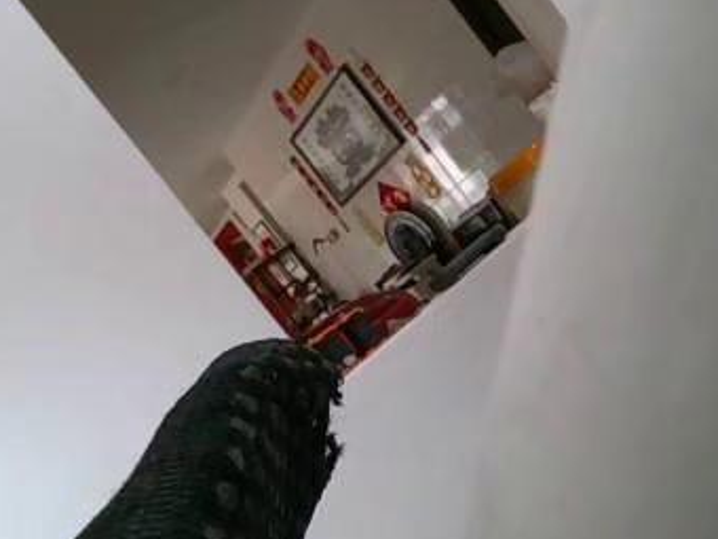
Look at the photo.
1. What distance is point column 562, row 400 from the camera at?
It's roughly 2.3 in from the lens.
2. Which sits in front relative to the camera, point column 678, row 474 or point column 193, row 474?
Should be point column 678, row 474.
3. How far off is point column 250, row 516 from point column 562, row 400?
That's roughly 1.2 in.
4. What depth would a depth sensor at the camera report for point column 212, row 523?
About 2.7 in from the camera.
